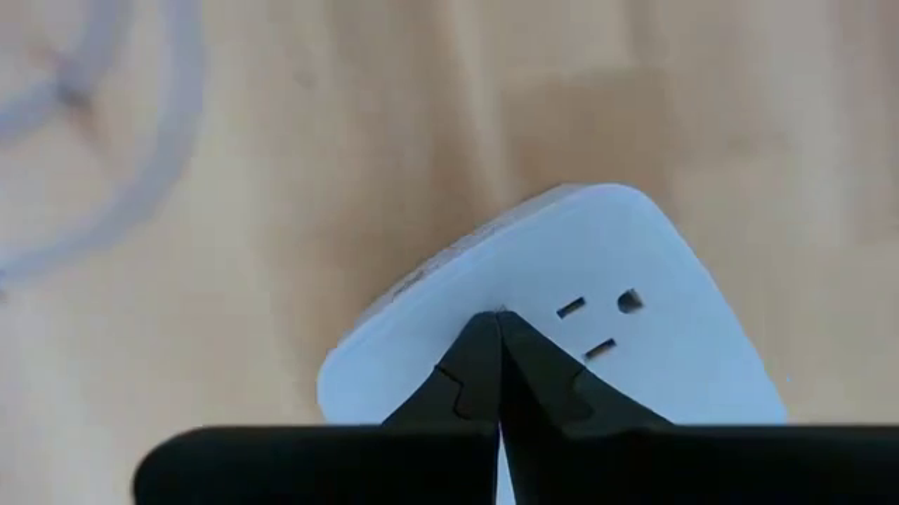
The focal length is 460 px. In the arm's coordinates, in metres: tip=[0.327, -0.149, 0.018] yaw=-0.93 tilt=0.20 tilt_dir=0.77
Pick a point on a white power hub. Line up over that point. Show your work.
White power hub: pixel (464, 274)
Going straight down, the gripper lands at: (487, 292)
Error right in the picture ~ -0.008 m
Error up in the picture ~ 0.015 m
Picture right, in the arm's axes = (cos(yaw), sin(yaw)) = (cos(-0.93), sin(-0.93)) = (0.598, -0.802)
Picture up, in the arm's axes = (-sin(yaw), cos(yaw)) = (0.802, 0.598)
Move = error right * picture right + error up * picture up = -0.008 * (0.598, -0.802) + 0.015 * (0.802, 0.598) = (0.007, 0.015) m
Target = tip + move = (0.327, -0.149) + (0.007, 0.015) = (0.334, -0.134) m
Distance to move = sqrt(0.007**2 + 0.015**2) = 0.017 m
Lined up before the move (within 0.02 m)? 0.017 < 0.02, so yes
